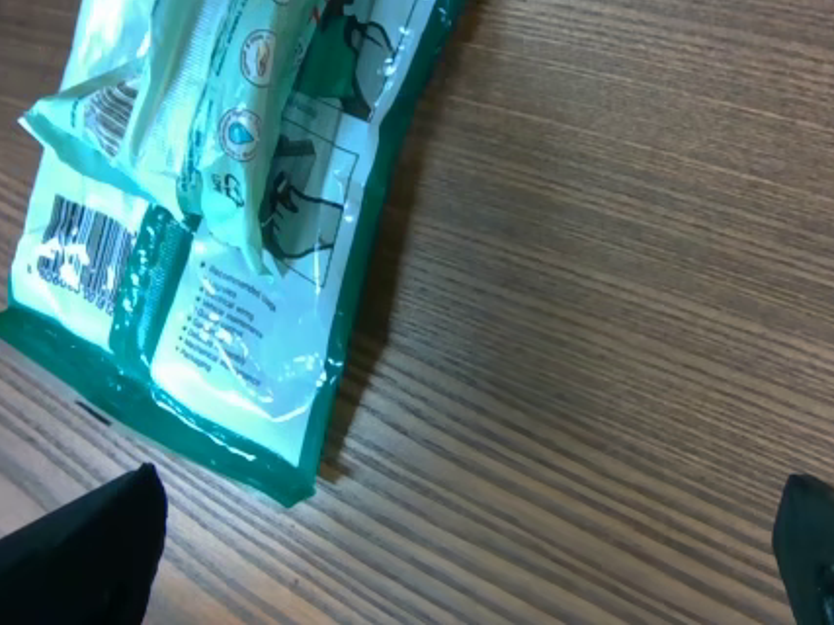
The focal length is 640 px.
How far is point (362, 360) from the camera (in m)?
0.194
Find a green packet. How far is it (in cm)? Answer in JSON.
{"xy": [192, 344], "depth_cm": 20.2}
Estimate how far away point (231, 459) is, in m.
0.197
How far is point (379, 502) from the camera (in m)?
0.195
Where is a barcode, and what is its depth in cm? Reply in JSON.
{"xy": [88, 243], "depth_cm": 21.2}
